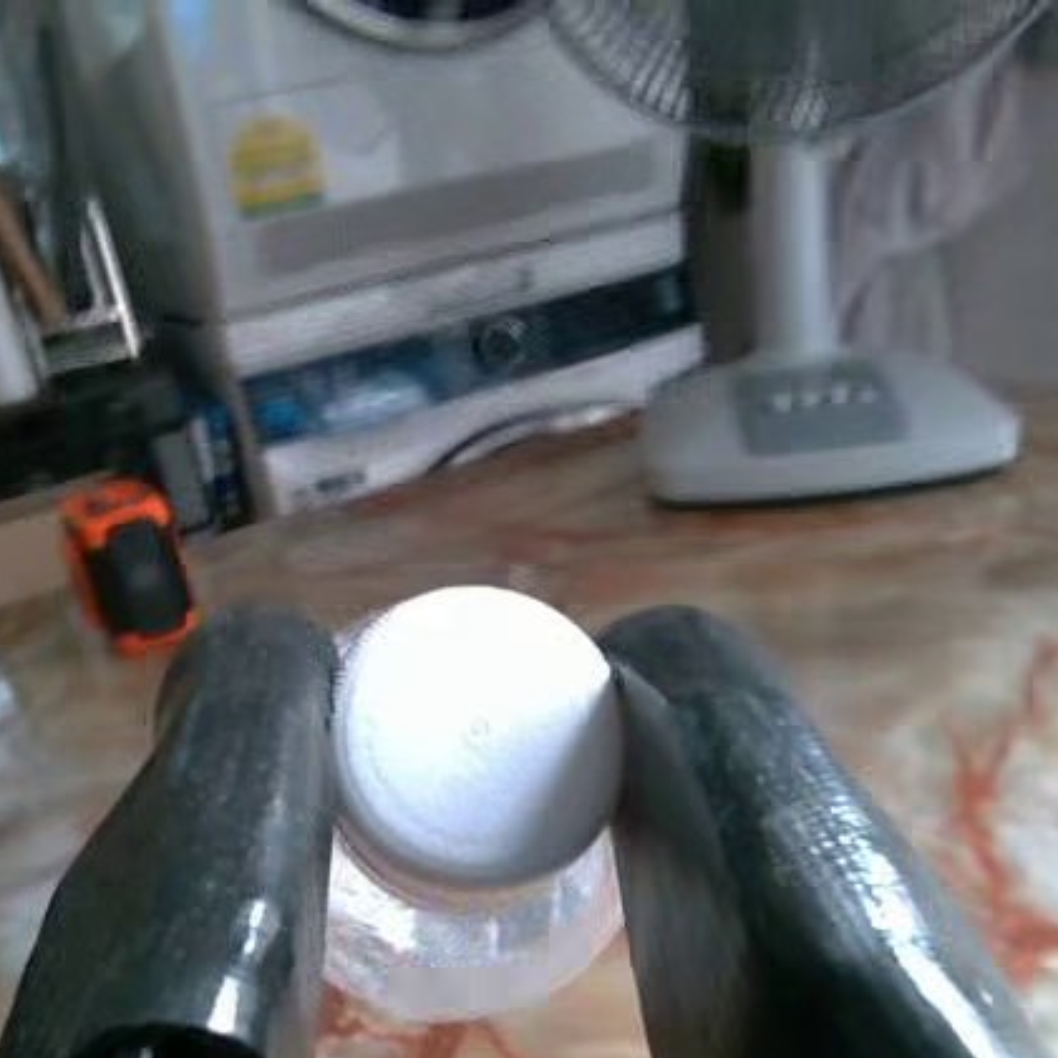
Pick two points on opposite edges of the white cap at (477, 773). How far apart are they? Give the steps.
Actual size: about 2.8 cm
Edge pixels: (477, 588), (477, 885)
Size in pixels = 885 - 588 = 297 px
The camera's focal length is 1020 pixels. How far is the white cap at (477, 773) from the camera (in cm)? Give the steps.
Depth = focal length * actual size / size in pixels = 1020 * 2.8 / 297 = 9.6 cm
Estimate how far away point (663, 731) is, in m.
0.081
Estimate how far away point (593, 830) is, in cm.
8.8
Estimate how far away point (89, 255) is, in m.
1.048
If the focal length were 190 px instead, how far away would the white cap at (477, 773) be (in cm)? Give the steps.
Depth = focal length * actual size / size in pixels = 190 * 2.8 / 297 = 1.8 cm
